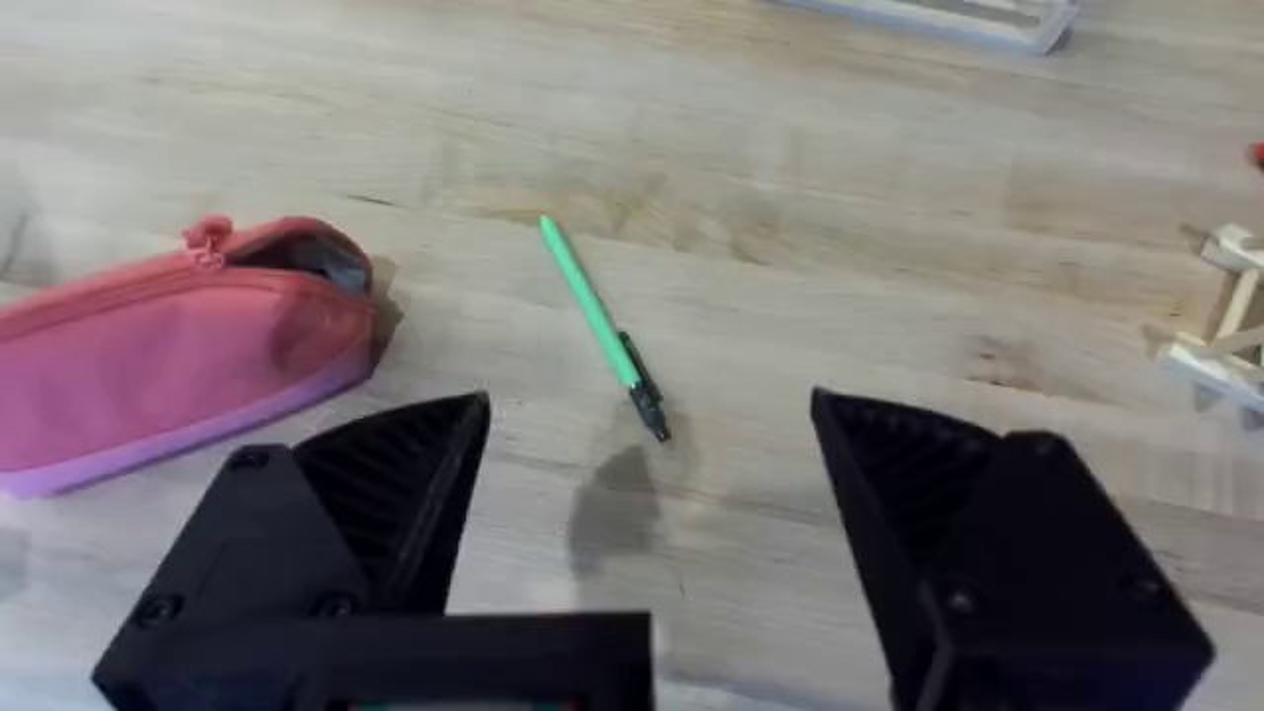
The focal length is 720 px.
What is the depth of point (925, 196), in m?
0.413
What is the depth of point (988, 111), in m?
0.423
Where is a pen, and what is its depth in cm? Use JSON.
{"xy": [599, 322], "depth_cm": 39.7}
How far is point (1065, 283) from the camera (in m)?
0.397
